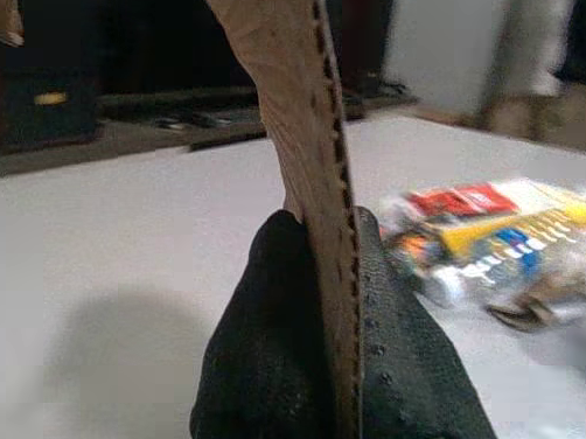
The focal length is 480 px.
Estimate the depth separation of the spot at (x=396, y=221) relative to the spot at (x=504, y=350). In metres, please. 0.115 m.
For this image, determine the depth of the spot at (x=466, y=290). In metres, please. Approximately 0.378 m.
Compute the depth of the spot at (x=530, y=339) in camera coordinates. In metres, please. Looks like 0.367 m.
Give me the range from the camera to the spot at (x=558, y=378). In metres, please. Somewhere near 0.332 m.
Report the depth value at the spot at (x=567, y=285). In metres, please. Roughly 0.410 m.
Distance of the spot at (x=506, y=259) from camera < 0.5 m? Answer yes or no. Yes.
